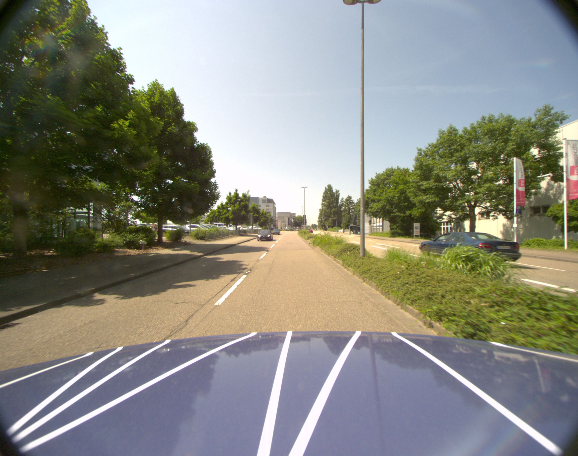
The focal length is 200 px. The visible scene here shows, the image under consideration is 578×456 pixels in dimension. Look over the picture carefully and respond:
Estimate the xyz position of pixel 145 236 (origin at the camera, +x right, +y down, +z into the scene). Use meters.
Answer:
(-9.70, 0.41, 13.64)

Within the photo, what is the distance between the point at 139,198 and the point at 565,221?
101ft

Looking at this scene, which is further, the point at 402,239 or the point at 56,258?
the point at 402,239

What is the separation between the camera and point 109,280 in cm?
650

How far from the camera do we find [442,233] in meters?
41.8

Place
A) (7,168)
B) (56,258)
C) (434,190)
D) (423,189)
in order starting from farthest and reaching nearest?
(434,190), (423,189), (56,258), (7,168)

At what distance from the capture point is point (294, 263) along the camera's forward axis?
9548 mm

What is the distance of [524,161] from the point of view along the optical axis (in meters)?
17.5

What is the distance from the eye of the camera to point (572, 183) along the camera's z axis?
43.5 ft

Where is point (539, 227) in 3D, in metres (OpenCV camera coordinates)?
(29.58, -0.35, 24.10)

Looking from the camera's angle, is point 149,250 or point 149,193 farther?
point 149,193

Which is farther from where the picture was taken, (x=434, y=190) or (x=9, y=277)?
(x=434, y=190)

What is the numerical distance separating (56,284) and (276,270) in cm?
657

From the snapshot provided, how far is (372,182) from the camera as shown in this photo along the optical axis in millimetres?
48202

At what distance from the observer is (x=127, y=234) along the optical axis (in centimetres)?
1286

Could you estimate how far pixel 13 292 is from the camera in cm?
506

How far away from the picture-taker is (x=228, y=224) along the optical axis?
34969 mm

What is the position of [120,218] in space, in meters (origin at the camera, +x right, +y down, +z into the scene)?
(-12.15, -0.85, 14.58)

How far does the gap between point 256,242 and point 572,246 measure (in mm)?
24588

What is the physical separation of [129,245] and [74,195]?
19.1 ft

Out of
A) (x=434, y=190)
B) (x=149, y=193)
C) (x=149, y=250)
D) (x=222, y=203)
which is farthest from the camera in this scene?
(x=222, y=203)

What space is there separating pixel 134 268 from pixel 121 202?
269cm

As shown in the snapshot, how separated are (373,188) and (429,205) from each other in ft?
75.6
